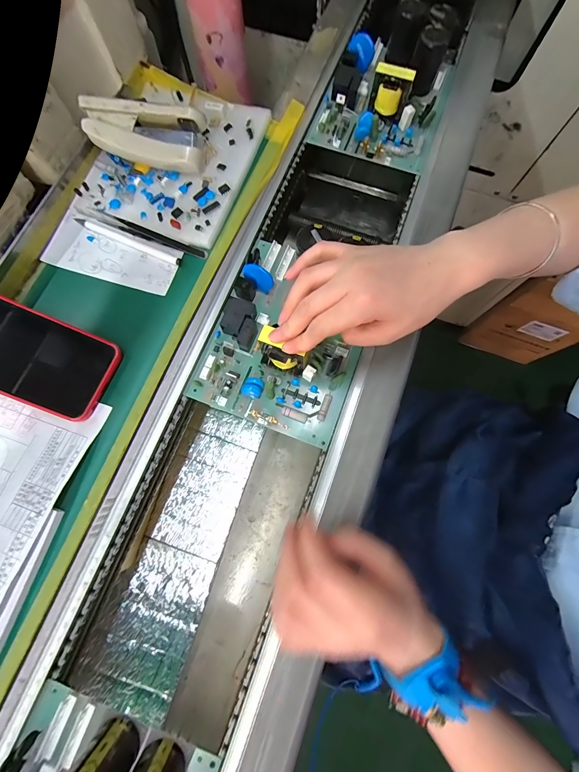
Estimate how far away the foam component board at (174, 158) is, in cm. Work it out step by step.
Edges: (77, 98), (251, 165)
Actual size ≈ 20.2 cm
Size in pixels = √((251 - 77)² + (165 - 98)²) = 186 px
Focal length ≈ 320 px
Distance = focal length × actual size / size in pixels = 320 × 20.2 / 186 = 34.8 cm
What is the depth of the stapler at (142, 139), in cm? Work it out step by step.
Edges: (81, 127), (204, 142)
Actual size ≈ 12.6 cm
Size in pixels = √((204 - 81)² + (142 - 127)²) = 124 px
Distance = focal length × actual size / size in pixels = 320 × 12.6 / 124 = 32.5 cm
